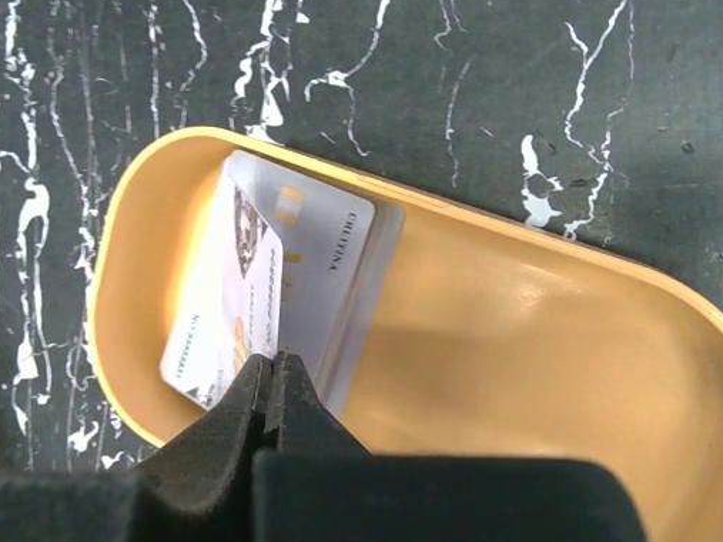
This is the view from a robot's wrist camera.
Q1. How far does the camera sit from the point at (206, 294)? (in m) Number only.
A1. 0.206

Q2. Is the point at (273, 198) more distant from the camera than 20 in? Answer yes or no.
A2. no

